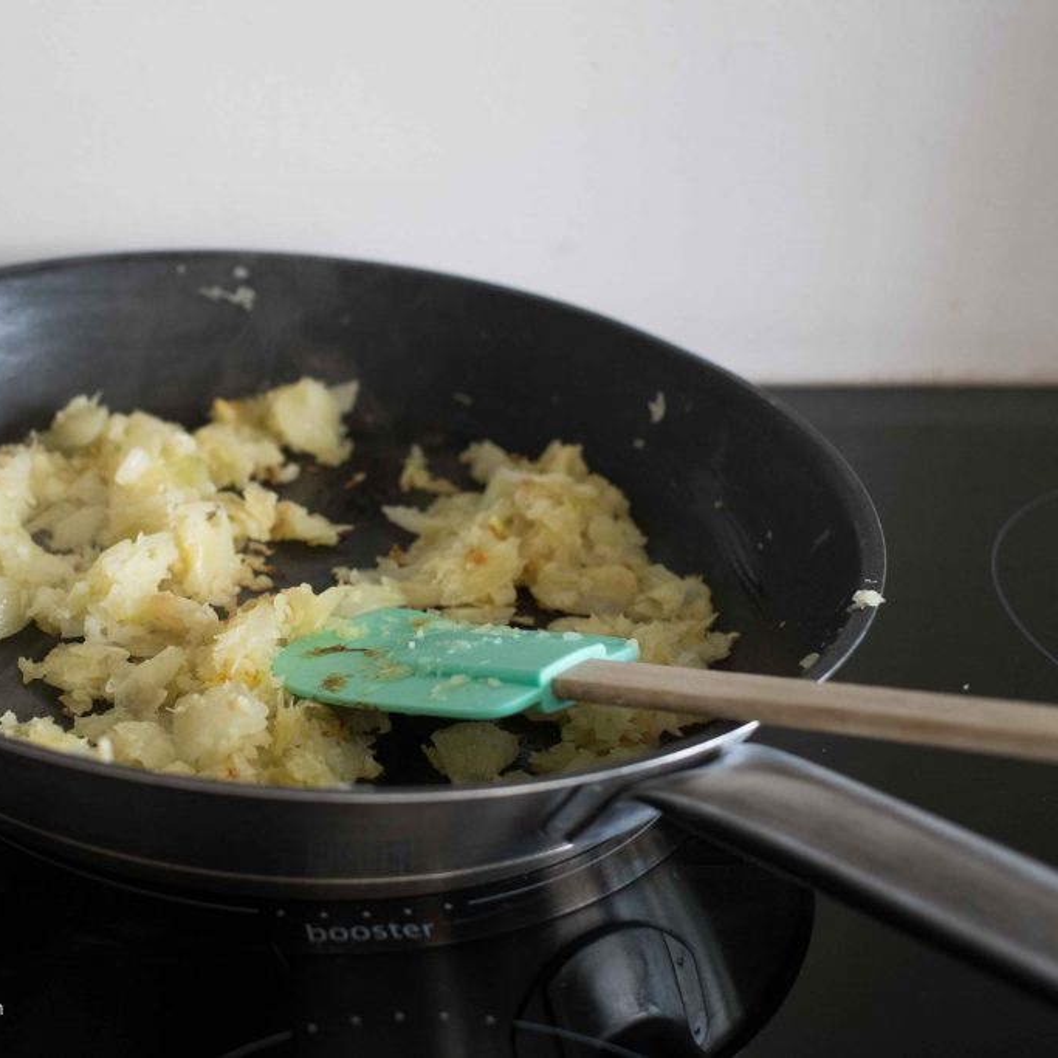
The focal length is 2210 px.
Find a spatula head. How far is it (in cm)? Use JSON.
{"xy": [440, 663], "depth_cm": 51.9}
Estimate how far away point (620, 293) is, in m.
0.698
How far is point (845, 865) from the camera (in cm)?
41.5
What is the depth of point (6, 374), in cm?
64.5
